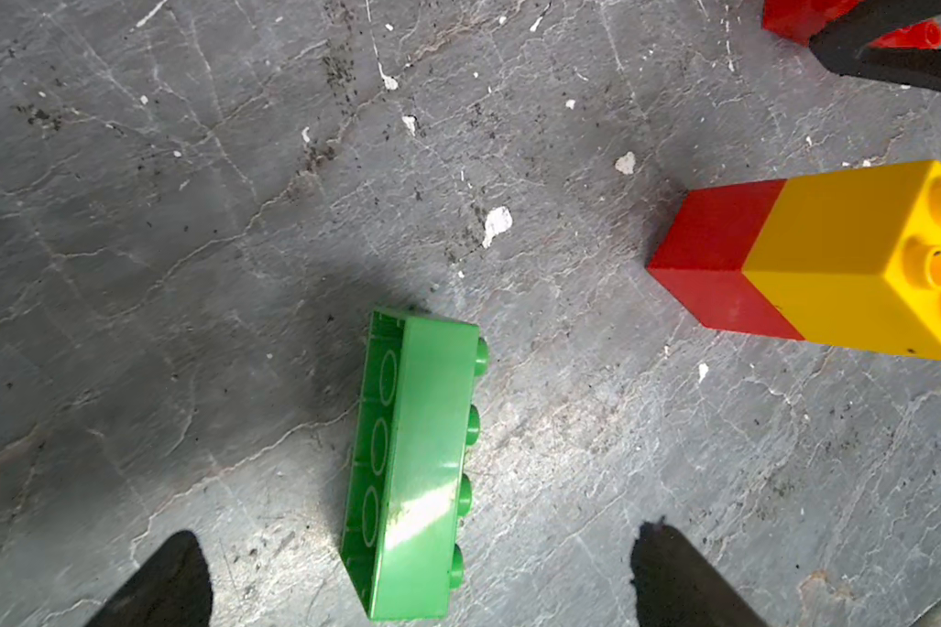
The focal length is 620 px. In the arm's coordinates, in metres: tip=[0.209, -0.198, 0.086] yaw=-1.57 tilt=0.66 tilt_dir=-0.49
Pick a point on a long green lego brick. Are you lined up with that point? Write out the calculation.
Long green lego brick: at (410, 492)
Going straight down, the gripper lands at: (328, 455)
Error right in the picture ≈ 0.013 m
Error up in the picture ≈ -0.002 m
Picture right, in the arm's axes = (cos(yaw), sin(yaw)) = (cos(-1.57), sin(-1.57)) = (0.001, -1.000)
Picture up, in the arm's axes = (-sin(yaw), cos(yaw)) = (1.000, 0.001)
Move = error right × picture right + error up × picture up = 0.013 × (0.001, -1.000) + (-0.002) × (1.000, 0.001) = (-0.002, -0.013) m
New position = tip + move = (0.209, -0.198) + (-0.002, -0.013) = (0.207, -0.211) m
Length of the move = √((-0.002)² + (-0.013)²) = 0.013 m
Lined up (within 0.02 m)? 0.013 < 0.02, so yes
